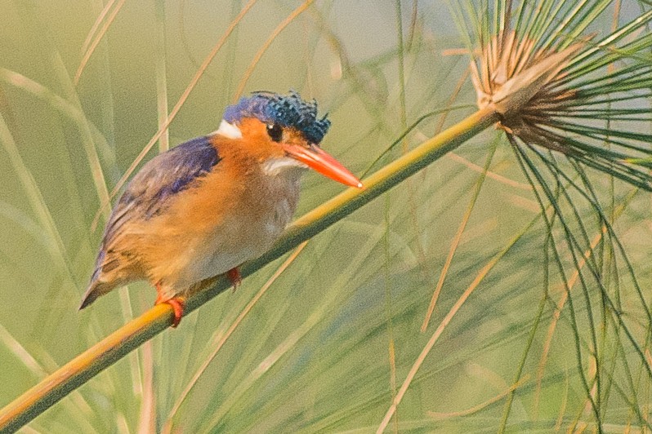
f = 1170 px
<question>depth from camera for the bird at x=214, y=199</question>
<answer>14.0 inches</answer>
<question>Between the bird at x=214, y=199 and the surface at x=397, y=276, what's the distance?</question>
<answer>3.6 inches</answer>
<question>Which sits further from the lens, the surface at x=397, y=276 or the surface at x=175, y=283?</question>
<answer>the surface at x=397, y=276</answer>
